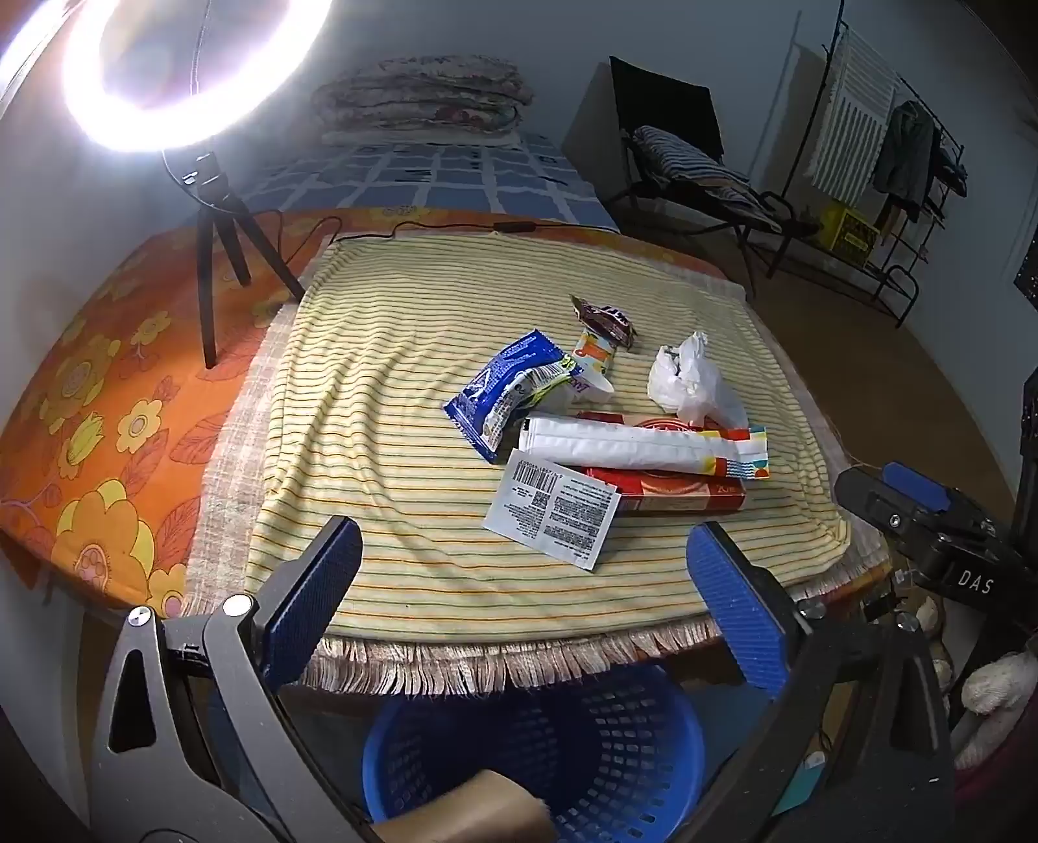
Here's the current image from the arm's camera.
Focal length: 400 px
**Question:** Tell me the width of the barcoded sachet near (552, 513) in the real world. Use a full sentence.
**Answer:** To grasp the barcoded sachet near (552, 513), the gripper must open about 0.079 m.

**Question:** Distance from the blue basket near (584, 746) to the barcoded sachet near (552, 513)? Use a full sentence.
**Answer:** The real-world distance between the barcoded sachet near (552, 513) and the blue basket near (584, 746) is approximately 0.332 m.

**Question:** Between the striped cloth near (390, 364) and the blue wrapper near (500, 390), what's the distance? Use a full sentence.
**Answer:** The distance from the striped cloth near (390, 364) to the blue wrapper near (500, 390) is 0.111 m.

